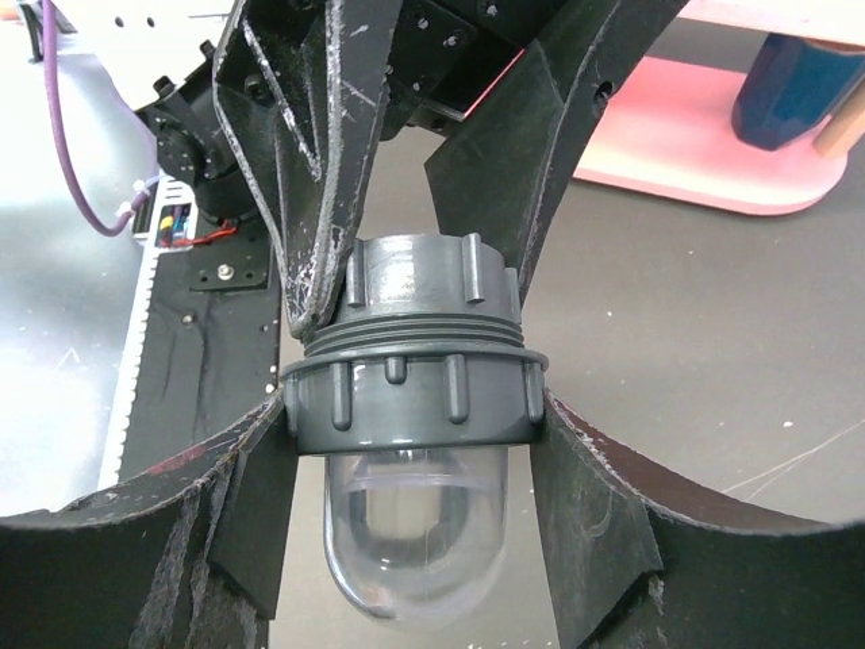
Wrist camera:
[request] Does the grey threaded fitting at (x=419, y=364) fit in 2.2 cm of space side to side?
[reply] Nope
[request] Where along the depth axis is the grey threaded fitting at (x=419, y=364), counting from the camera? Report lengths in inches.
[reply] 4.4 in
